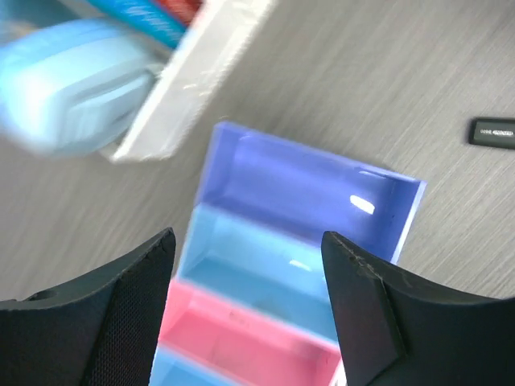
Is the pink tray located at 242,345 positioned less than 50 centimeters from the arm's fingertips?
yes
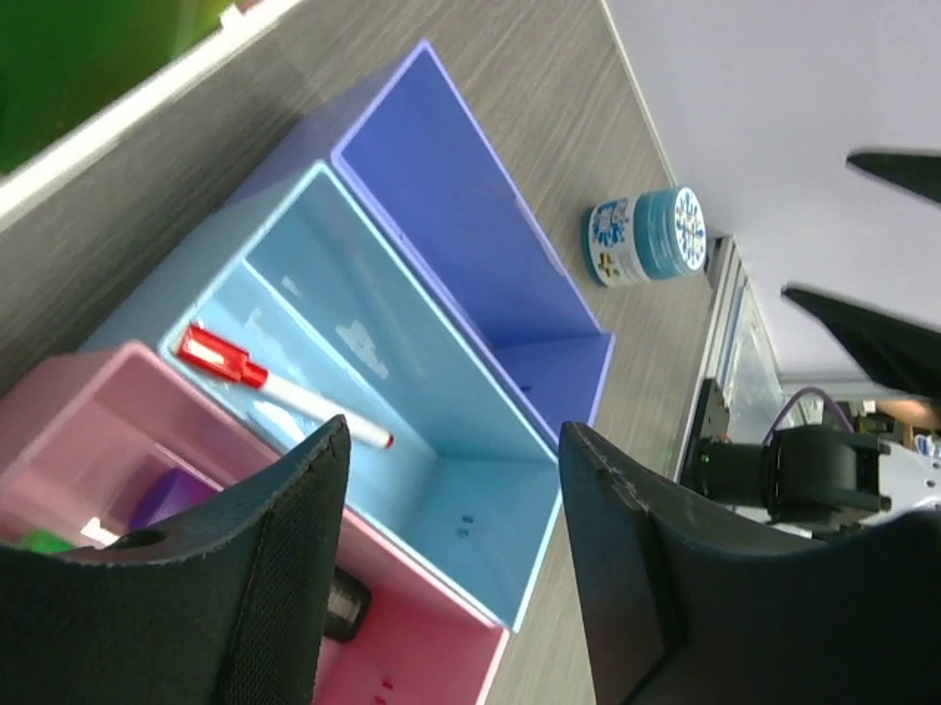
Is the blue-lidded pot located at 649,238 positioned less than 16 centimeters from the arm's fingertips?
no
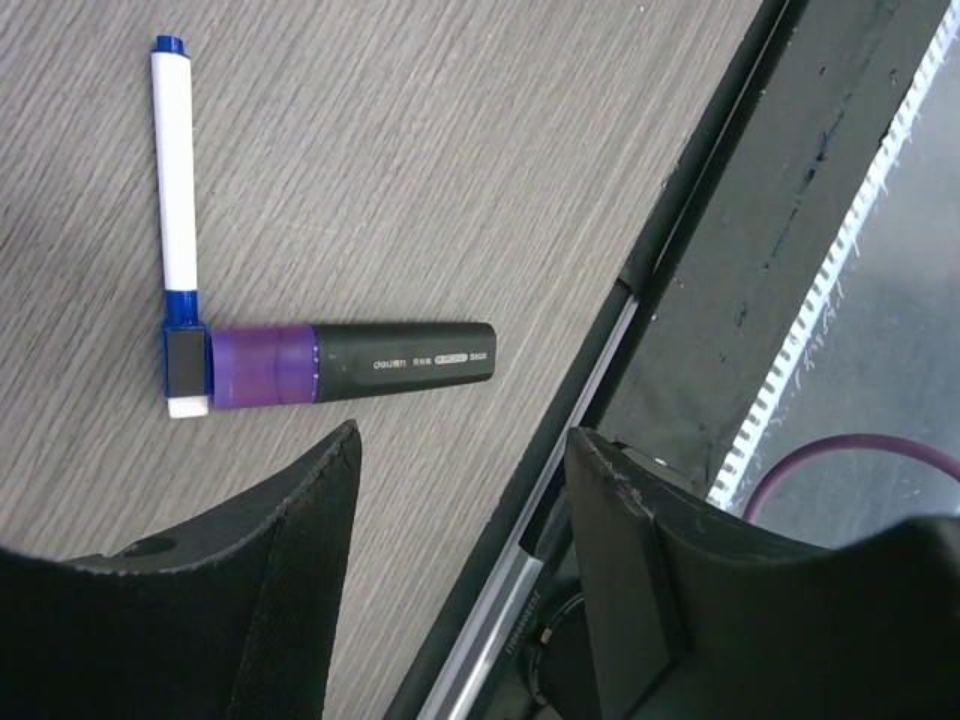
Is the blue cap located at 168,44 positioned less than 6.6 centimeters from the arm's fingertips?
no
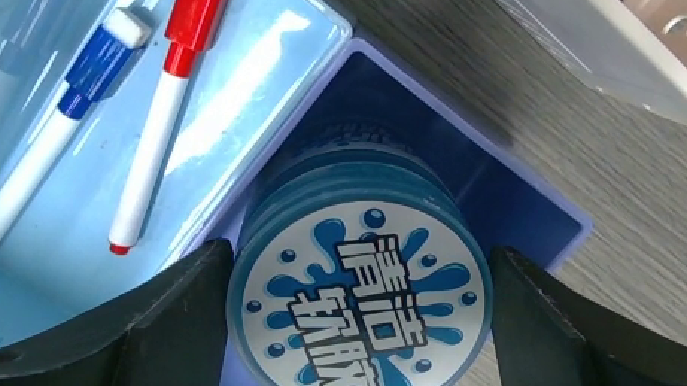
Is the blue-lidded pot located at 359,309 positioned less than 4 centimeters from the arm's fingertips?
yes
